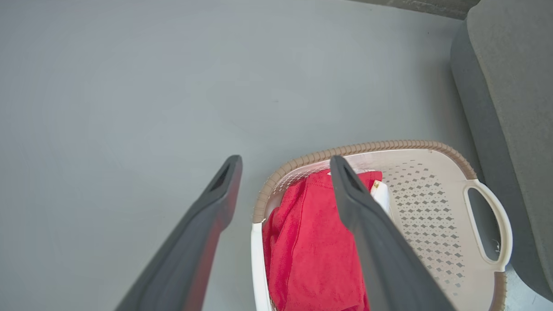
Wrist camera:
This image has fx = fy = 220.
* **the garment @ (315,249) depth from viewpoint (millimetres):** 261
* **the spot at (430,36) depth from viewpoint (millimetres):** 521
* **the spot at (153,132) depth from viewpoint (millimetres):** 346
* **the spot at (400,165) depth from viewpoint (millimetres):** 319
* **the spot at (400,242) depth from viewpoint (millimetres):** 66
* **the spot at (153,159) depth from viewpoint (millimetres):** 338
* **the spot at (204,101) vs the spot at (440,171) closest:** spot at (440,171)
* **range the garment @ (315,249) to the spot at (400,242) (millimetres):** 212
